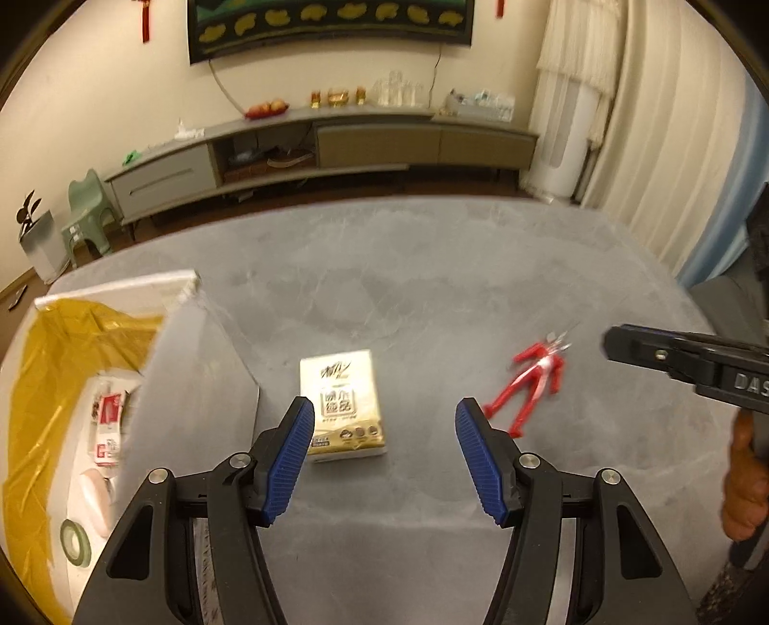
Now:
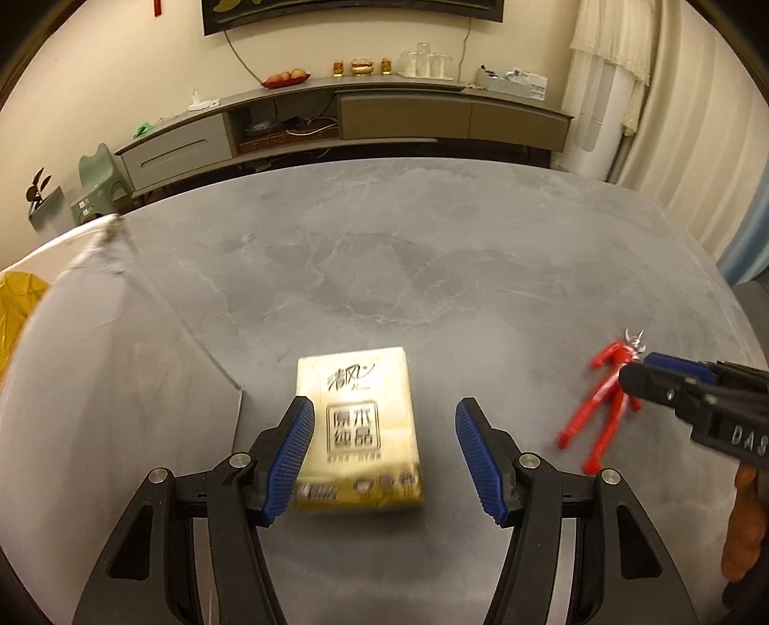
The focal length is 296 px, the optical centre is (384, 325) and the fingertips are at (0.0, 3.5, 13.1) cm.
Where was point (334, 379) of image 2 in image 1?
[325, 372]
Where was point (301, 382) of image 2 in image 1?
[302, 379]
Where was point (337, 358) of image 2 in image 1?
[325, 358]
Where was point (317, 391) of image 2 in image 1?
[314, 380]
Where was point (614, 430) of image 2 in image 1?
[532, 408]
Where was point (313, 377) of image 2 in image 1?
[310, 371]
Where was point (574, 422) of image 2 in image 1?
[495, 404]
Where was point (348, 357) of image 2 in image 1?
[333, 358]
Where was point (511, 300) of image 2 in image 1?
[453, 315]
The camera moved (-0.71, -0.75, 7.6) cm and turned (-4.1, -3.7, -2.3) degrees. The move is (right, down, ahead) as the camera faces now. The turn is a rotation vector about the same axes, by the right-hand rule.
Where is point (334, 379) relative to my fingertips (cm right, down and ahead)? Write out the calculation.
Match in image 1: (325, 372)
Lens distortion: small
Without the rotation = (325, 372) rotated by (4.1, 3.7, 2.3) degrees = (344, 348)
Parallax in y = 348 - 379 = -31 px
Pixels from centre = 348 - 325 = 23 px
Depth = (focal length · move down - pixels from centre · move ahead) / parallax = (296 · (-0.75) - 23 · 7.6) / (-31) = (-222 - 174.8) / (-31) = -396.8 / (-31) = 12.8 cm
Right of the camera = (x - centre x) · depth / focal length = (334 - 384) · 12.8 / 296 = -2.2 cm
Down from the camera = (y - centre y) · depth / focal length = (379 - 325) · 12.8 / 296 = 2.3 cm
From the fingertips = (right, down, depth) - fingertips = (-2.2, 2.3, 12.8) - (0.0, 3.5, 13.1) = (-2.2, -1.2, -0.3) cm
Between the fingers? maybe
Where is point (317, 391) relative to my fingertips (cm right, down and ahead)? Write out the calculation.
Match in image 1: (314, 380)
Lens distortion: small
Without the rotation = (314, 380) rotated by (4.1, 3.7, 2.3) degrees = (333, 355)
Parallax in y = 355 - 391 = -36 px
Pixels from centre = 355 - 325 = 30 px
Depth = (focal length · move down - pixels from centre · move ahead) / parallax = (296 · (-0.75) - 30 · 7.6) / (-36) = (-222 - 228) / (-36) = -450 / (-36) = 12.5 cm
Right of the camera = (x - centre x) · depth / focal length = (317 - 384) · 12.5 / 296 = -2.8 cm
Down from the camera = (y - centre y) · depth / focal length = (391 - 325) · 12.5 / 296 = 2.8 cm
From the fingertips = (right, down, depth) - fingertips = (-2.8, 2.8, 12.5) - (0.0, 3.5, 13.1) = (-2.8, -0.7, -0.6) cm
Between the fingers? maybe
